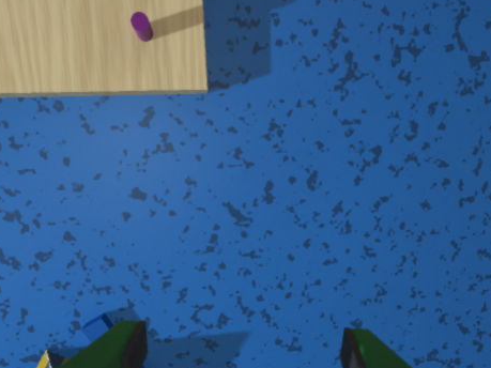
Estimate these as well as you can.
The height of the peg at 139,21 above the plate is 1.8 cm.
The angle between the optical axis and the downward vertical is 10°.
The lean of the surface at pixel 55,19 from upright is 90°.
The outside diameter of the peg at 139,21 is 0.8 cm.
